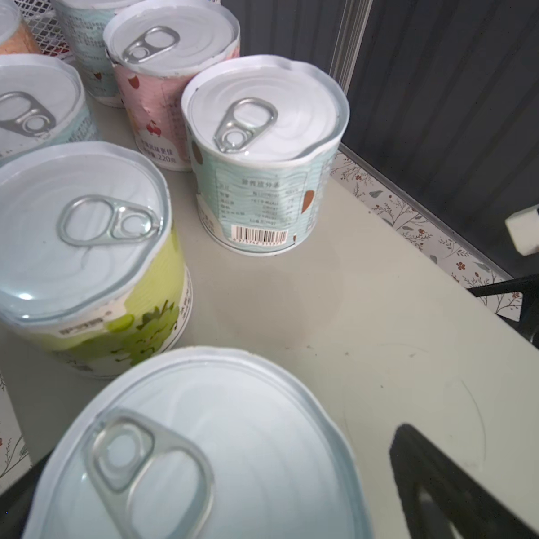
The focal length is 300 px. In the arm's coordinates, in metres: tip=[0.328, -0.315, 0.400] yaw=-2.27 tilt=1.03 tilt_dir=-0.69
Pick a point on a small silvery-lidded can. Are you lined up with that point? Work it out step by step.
Small silvery-lidded can: at (264, 107)
Where the gripper would land if lowered vertically: (239, 444)
Gap right in the image ≈ 0.011 m
Gap up in the image ≈ 0.123 m
Image right, in the arm's axes = (cos(yaw), sin(yaw)) = (cos(-2.27), sin(-2.27)) = (-0.644, -0.765)
Image up, in the arm's axes = (-sin(yaw), cos(yaw)) = (0.765, -0.644)
Move = gap right × image right + gap up × image up = 0.011 × (-0.644, -0.765) + 0.123 × (0.765, -0.644) = (0.087, -0.088) m
Target = tip + move = (0.328, -0.315) + (0.087, -0.088) = (0.415, -0.403) m
Length of the move = √(0.087² + (-0.088)²) = 0.124 m
Lined up (within 0.02 m)? 0.124 ≥ 0.02, so no
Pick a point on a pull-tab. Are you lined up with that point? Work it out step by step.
Pull-tab: at (237, 133)
Where the gripper would land if lowered vertically: (239, 444)
Gap right in the image ≈ -0.001 m
Gap up in the image ≈ 0.108 m
Image right, in the arm's axes = (cos(yaw), sin(yaw)) = (cos(-2.27), sin(-2.27)) = (-0.644, -0.765)
Image up, in the arm's axes = (-sin(yaw), cos(yaw)) = (0.765, -0.644)
Move = gap right × image right + gap up × image up = -0.001 × (-0.644, -0.765) + 0.108 × (0.765, -0.644) = (0.083, -0.069) m
Target = tip + move = (0.328, -0.315) + (0.083, -0.069) = (0.411, -0.384) m
Length of the move = √(0.083² + (-0.069)²) = 0.108 m
Lined up (within 0.02 m)? 0.108 ≥ 0.02, so no
